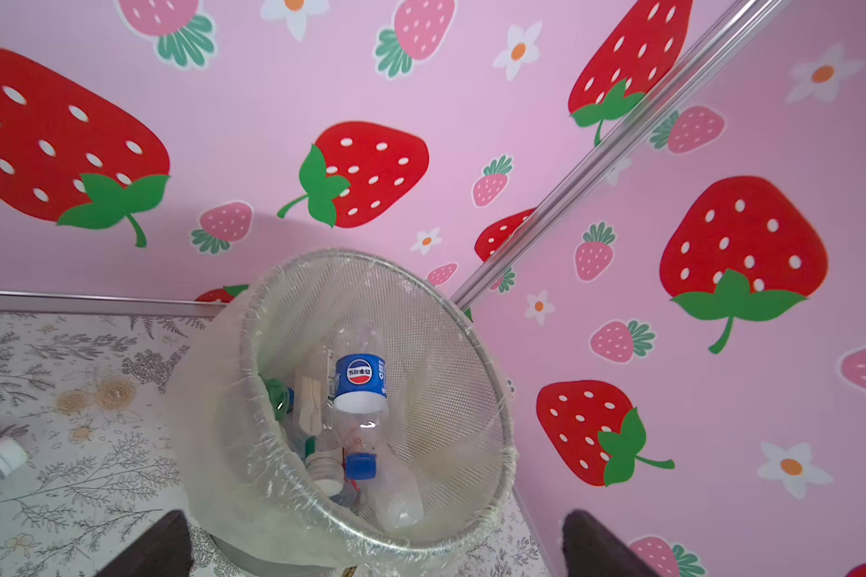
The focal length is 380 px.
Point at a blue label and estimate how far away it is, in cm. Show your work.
Location: (359, 370)
Edge pixels: (336, 375), (384, 375)
Apparent size = 384 - 336 = 48 px
Real size ~ 5.4 cm
Depth = focal length * real size / apparent size = 380 * 5.4 / 48 = 42.8 cm
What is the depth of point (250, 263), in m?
0.59
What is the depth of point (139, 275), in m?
0.54
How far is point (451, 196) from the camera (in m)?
0.64
